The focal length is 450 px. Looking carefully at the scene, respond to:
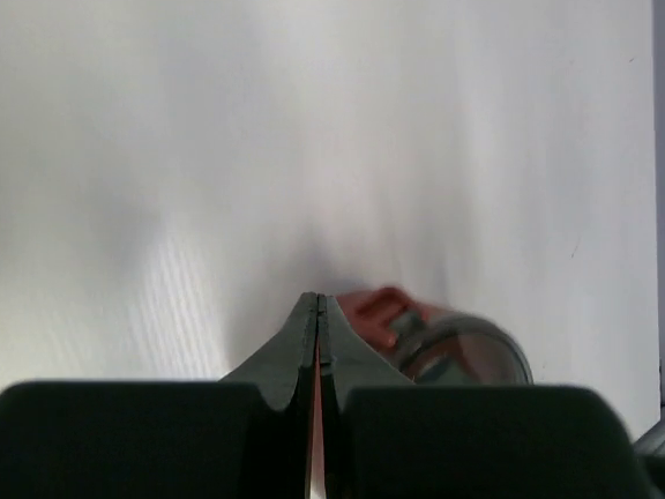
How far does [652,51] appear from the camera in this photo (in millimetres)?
507

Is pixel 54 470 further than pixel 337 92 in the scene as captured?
No

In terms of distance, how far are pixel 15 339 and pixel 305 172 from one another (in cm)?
19.4

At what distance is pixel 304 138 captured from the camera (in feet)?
0.994

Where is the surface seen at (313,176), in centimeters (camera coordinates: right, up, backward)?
(-1.3, 5.1, -31.0)

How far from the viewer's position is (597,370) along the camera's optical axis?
52.8 centimetres

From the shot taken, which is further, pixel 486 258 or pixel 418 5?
pixel 486 258

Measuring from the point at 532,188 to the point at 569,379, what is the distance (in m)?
0.226

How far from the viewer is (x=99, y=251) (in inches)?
9.81

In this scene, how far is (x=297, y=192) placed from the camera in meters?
0.306

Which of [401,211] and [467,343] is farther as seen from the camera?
[401,211]

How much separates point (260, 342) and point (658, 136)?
0.543 meters

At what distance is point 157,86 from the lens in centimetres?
25.3

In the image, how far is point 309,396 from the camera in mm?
68

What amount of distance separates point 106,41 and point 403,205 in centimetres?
22.5

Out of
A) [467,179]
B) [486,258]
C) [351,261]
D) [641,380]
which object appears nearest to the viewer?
[351,261]

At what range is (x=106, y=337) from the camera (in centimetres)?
25.7

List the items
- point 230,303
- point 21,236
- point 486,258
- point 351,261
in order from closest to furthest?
1. point 21,236
2. point 230,303
3. point 351,261
4. point 486,258

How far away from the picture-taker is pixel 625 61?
48.1 centimetres

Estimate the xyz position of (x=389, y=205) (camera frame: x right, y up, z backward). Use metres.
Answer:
(0.044, 0.034, -0.346)

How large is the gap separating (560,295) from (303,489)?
474 mm

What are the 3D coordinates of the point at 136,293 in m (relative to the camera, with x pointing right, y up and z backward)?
(-0.115, -0.026, -0.262)

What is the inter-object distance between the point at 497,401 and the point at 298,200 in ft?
0.916
